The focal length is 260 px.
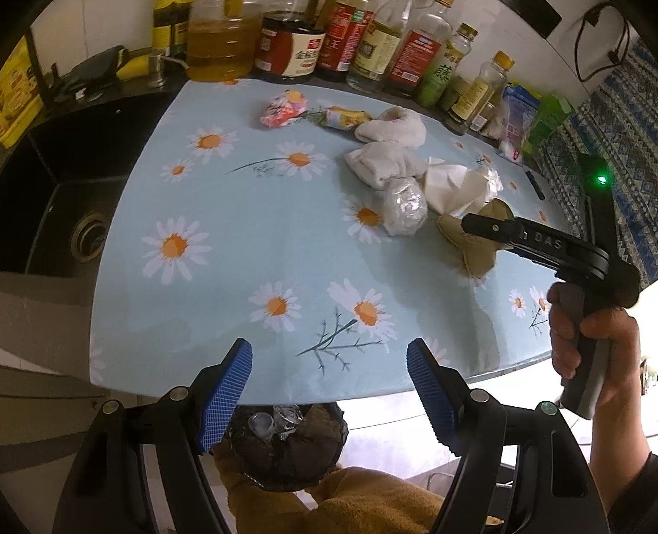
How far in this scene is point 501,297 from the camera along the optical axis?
0.271 metres

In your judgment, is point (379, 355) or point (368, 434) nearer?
point (379, 355)

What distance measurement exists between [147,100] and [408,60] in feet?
1.400

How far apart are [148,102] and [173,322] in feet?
1.123

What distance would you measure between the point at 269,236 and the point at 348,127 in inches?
6.76

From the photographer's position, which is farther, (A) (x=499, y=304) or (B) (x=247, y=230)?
(A) (x=499, y=304)

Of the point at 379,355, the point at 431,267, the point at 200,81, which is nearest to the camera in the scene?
the point at 379,355

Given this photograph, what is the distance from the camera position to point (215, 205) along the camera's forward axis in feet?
0.713

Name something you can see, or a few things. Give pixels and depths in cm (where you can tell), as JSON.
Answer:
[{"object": "brown cup", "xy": [474, 252], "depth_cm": 24.3}, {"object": "black-lined bin", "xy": [288, 450], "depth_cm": 49.5}, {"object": "black sink", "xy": [56, 214]}]

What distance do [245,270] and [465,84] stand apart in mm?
514

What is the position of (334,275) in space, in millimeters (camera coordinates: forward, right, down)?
(222, 5, 7)

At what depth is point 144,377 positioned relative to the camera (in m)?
0.146

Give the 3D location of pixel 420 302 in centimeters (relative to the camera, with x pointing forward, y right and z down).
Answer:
(23.5, 8.7, 3.3)

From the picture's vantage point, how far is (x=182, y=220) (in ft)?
0.665

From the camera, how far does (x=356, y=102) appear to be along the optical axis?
0.352 meters

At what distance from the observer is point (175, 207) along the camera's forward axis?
0.205 m

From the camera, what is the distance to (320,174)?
0.264 metres

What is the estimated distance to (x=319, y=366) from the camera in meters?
0.189
